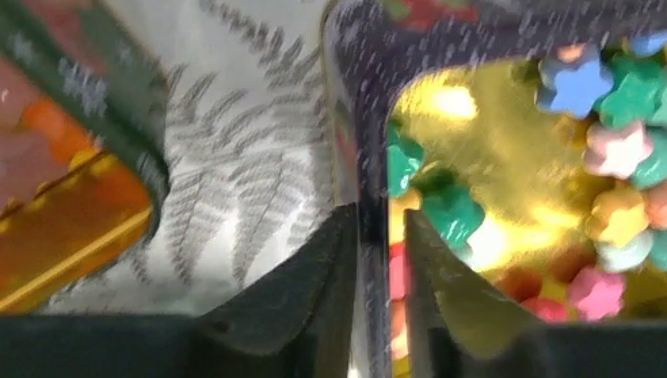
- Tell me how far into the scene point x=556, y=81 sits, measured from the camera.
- 6.5 in.
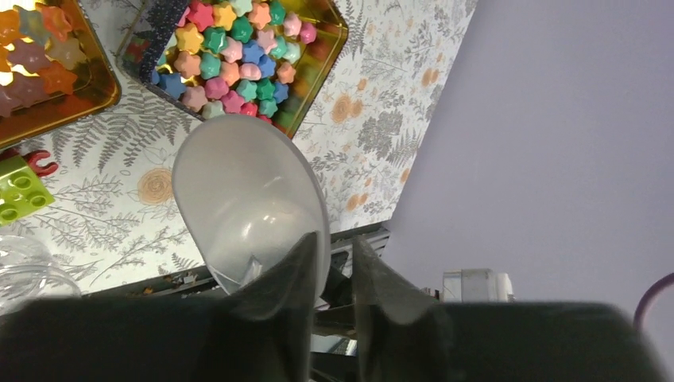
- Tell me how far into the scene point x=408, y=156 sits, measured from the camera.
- 31.9 in.
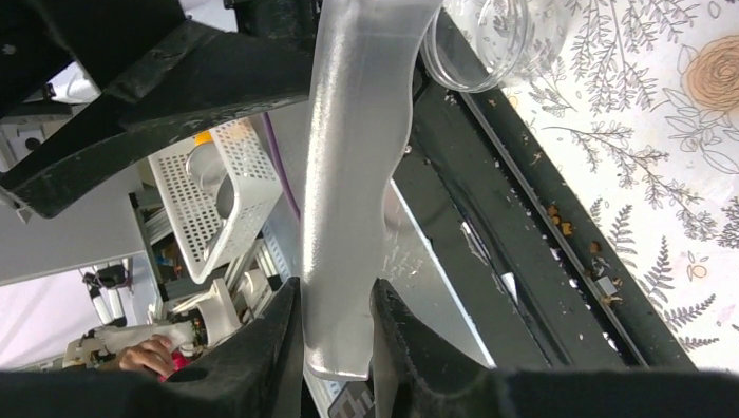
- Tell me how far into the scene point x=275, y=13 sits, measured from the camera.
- 15.2 in.
